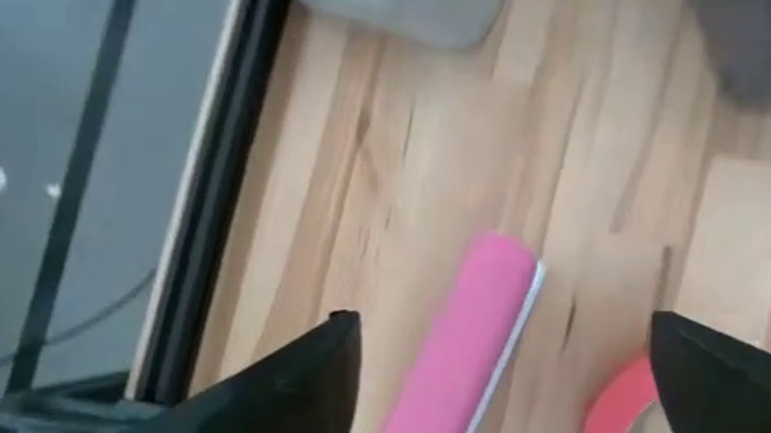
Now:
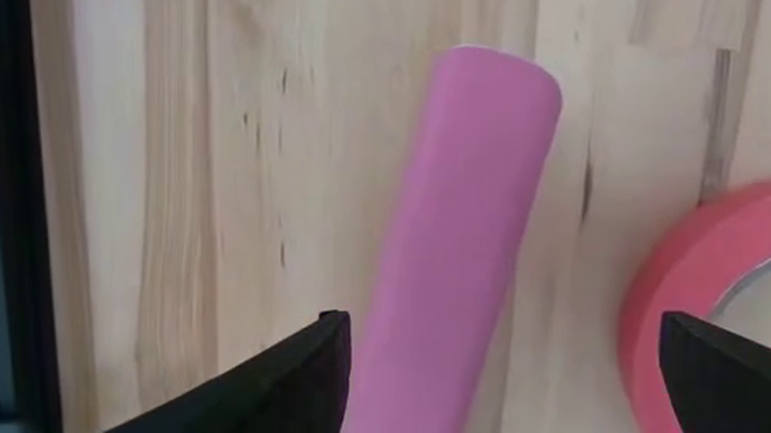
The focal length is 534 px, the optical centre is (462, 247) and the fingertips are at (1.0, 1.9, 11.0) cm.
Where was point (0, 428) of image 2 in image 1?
[149, 409]
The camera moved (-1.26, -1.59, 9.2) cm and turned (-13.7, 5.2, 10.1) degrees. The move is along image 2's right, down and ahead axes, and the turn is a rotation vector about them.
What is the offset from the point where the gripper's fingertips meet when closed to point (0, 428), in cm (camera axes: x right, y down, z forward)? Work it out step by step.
In image 1: (149, 409)
Lens distortion: small
With the camera's turn undone = (149, 409) rotated by (13.7, -5.2, -10.1) degrees = (123, 338)
Shift in x = 123 − 0 = 123 px
Pixels from centre = 123 − 462 = -339 px
Depth = (focal length × move right − pixels from centre × move ahead) / shift = (534 × (-1.26) − (-339) × 9.2) / 123 = (-672.84 − (-3118.8)) / 123 = 2445.96 / 123 = 19.9 cm
Right of the camera ≈ -17.5 cm
Down from the camera ≈ 6.8 cm
Offset = (right, down, depth) − fingertips = (-17.5, 6.8, 19.9) − (1.0, 1.9, 11.0) = (-18.5, 4.9, 8.9) cm
Is that point where the fingertips would close? no
